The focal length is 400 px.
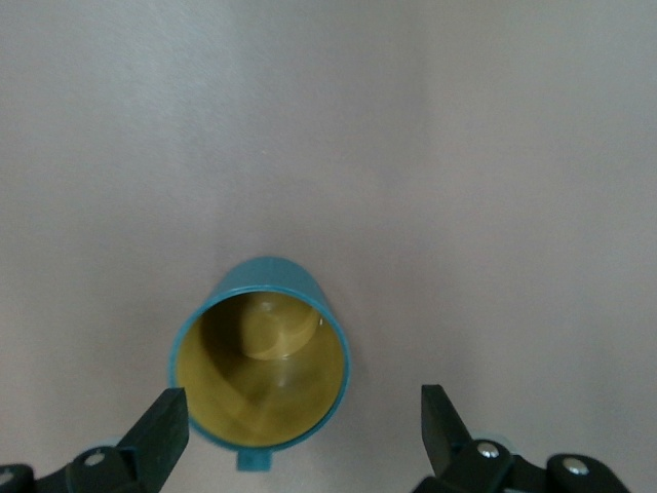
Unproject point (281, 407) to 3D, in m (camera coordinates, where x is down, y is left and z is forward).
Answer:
(0.088, 0.027, 0.220)

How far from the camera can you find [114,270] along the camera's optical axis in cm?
25.4

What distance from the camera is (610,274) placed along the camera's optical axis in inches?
11.42

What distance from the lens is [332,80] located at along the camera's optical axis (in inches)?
9.82

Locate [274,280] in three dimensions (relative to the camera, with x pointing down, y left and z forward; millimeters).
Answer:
(16, 28, 199)

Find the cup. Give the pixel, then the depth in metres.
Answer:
(262, 355), 0.258 metres

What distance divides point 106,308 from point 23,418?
9.4cm

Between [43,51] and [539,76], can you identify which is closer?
[43,51]

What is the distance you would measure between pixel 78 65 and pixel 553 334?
36.4 centimetres

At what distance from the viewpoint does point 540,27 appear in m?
0.257

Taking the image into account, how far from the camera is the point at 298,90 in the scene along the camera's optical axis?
24.8cm

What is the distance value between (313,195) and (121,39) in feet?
0.480

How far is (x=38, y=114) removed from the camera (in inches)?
9.25

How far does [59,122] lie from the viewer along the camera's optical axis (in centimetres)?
23.7

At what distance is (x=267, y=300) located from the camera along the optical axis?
253 millimetres

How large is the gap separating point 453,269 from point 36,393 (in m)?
0.292

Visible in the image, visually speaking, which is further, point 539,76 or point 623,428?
point 623,428

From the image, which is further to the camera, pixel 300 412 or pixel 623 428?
pixel 623 428
